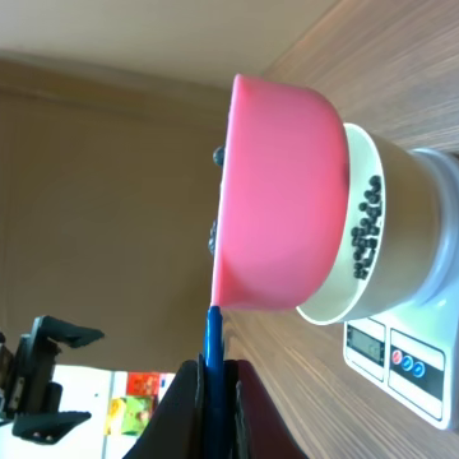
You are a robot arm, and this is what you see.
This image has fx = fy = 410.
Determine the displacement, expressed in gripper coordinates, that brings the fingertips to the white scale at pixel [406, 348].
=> right 15.7cm / down 16.6cm / forward 20.5cm
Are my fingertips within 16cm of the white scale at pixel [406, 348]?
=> no
